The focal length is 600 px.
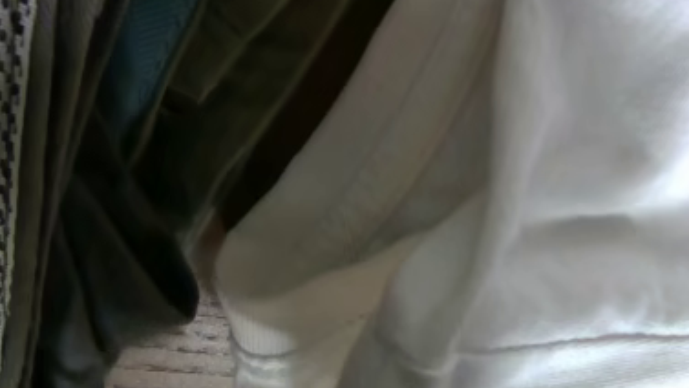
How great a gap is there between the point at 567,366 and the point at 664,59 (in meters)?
0.07

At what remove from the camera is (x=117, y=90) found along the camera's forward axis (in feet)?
0.32

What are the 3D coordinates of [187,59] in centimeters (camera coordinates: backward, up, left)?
(-9.9, 2.2, 2.6)

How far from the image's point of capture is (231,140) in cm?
10.9

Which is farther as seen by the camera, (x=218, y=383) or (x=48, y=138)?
(x=218, y=383)

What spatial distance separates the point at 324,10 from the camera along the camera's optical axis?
0.342 ft

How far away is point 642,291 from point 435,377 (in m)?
0.05

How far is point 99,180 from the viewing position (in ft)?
0.30

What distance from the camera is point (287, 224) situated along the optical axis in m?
0.12

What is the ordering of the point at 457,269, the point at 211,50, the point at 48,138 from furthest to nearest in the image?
the point at 457,269
the point at 211,50
the point at 48,138

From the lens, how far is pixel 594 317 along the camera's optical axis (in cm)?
12.9

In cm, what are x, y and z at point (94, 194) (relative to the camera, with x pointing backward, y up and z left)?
(-8.8, 0.0, 3.7)

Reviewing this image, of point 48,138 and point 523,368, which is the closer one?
point 48,138

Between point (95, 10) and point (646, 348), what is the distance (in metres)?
0.13

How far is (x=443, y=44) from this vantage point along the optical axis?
11.5cm

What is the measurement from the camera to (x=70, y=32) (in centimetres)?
6.8

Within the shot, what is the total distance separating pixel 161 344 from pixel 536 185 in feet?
0.28

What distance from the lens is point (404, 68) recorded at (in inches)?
4.59

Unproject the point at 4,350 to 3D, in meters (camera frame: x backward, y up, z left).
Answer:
(-0.075, -0.020, 0.044)

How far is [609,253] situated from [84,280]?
0.339ft

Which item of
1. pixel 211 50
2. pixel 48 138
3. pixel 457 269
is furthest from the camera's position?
pixel 457 269

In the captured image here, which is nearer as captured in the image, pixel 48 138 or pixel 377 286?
pixel 48 138

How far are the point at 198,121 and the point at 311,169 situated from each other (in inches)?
1.00
